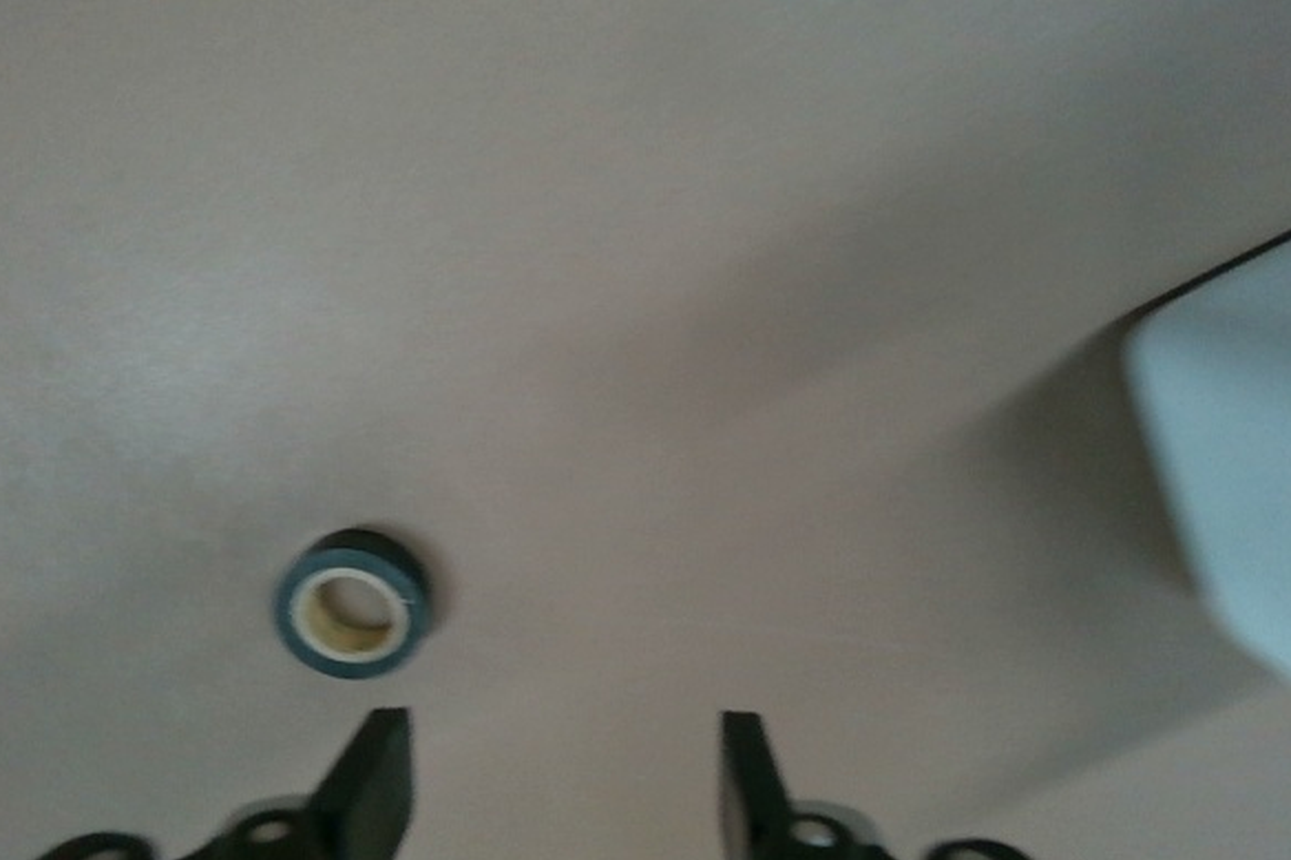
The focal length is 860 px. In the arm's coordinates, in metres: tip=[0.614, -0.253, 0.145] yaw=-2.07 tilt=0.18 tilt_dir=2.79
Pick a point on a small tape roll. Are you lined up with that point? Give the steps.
Small tape roll: at (354, 604)
Going straight down, the gripper lands at: (576, 527)
Gap right in the image: about -0.084 m
Gap up in the image: about -0.028 m
Image right, in the arm's axes = (cos(yaw), sin(yaw)) = (cos(-2.07), sin(-2.07)) = (-0.479, -0.878)
Image up, in the arm's axes = (-sin(yaw), cos(yaw)) = (0.878, -0.479)
Move = gap right * image right + gap up * image up = -0.084 * (-0.479, -0.878) + (-0.028) * (0.878, -0.479) = (0.016, 0.087) m
Goal = tip + move = (0.614, -0.253) + (0.016, 0.087) = (0.630, -0.166) m
Length of the move = sqrt(0.016^2 + 0.087^2) = 0.088 m
Lined up (within 0.02 m)? 0.088 >= 0.02, so no
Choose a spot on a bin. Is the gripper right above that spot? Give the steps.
Bin: at (1243, 460)
Going straight down, the gripper lands at: (576, 527)
Gap right in the image: about 0.203 m
Gap up in the image: about 0.033 m
Image right, in the arm's axes = (cos(yaw), sin(yaw)) = (cos(-2.07), sin(-2.07)) = (-0.479, -0.878)
Image up, in the arm's axes = (-sin(yaw), cos(yaw)) = (0.878, -0.479)
Move = gap right * image right + gap up * image up = 0.203 * (-0.479, -0.878) + 0.033 * (0.878, -0.479) = (-0.068, -0.194) m
Goal = tip + move = (0.614, -0.253) + (-0.068, -0.194) = (0.546, -0.447) m
Length of the move = sqrt((-0.068)^2 + (-0.194)^2) = 0.206 m
Lined up (within 0.02 m)? 0.206 >= 0.02, so no
